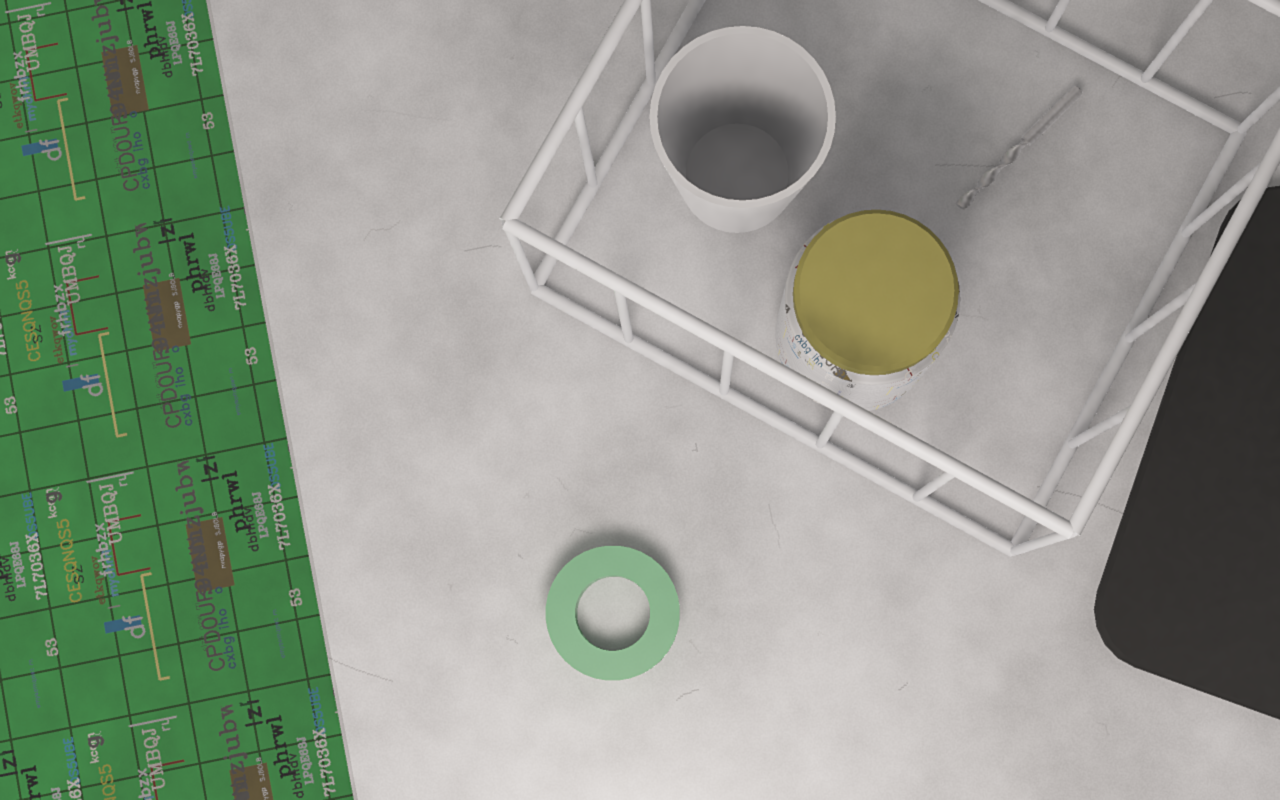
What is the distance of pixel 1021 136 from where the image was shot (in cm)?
96.7

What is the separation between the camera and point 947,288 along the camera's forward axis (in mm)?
839

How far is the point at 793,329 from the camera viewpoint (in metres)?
0.858

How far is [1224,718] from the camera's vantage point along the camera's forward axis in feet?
3.080

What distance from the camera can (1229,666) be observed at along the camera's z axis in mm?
931

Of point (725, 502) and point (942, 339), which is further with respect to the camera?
point (725, 502)

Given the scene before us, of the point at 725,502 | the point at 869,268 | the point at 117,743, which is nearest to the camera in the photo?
the point at 869,268

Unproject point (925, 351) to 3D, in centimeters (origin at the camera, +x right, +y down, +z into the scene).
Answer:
(10.9, -1.8, 83.7)

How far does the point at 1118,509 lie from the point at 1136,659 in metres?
0.065

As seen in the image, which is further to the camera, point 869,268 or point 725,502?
point 725,502

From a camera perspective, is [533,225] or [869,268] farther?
[533,225]

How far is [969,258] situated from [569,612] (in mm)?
234

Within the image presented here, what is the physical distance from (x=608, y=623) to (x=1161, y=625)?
0.774ft

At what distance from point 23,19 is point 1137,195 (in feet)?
4.150

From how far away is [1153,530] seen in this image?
0.939 metres

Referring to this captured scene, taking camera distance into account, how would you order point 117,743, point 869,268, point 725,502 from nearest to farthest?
1. point 869,268
2. point 725,502
3. point 117,743

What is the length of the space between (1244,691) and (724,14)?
1.215 ft

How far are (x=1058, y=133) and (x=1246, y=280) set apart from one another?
104 mm

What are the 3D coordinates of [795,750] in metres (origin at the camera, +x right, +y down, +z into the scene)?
(0.067, 0.150, 0.941)

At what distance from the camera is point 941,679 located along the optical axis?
0.944 meters

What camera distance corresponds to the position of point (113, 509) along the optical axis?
1.891m

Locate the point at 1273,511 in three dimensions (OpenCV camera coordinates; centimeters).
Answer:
(27.1, 4.8, 93.9)

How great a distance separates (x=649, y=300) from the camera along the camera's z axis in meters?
0.811
